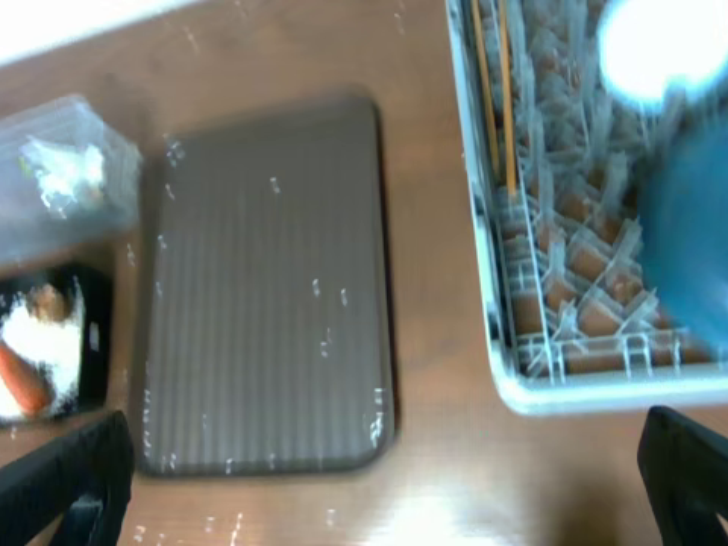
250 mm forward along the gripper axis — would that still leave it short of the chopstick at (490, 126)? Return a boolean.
true
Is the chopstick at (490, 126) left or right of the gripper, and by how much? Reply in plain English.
95 mm to the right, approximately.
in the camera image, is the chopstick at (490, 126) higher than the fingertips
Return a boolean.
True.
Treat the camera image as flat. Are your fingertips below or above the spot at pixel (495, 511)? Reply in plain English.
In the camera image, the fingertips are above the spot at pixel (495, 511).
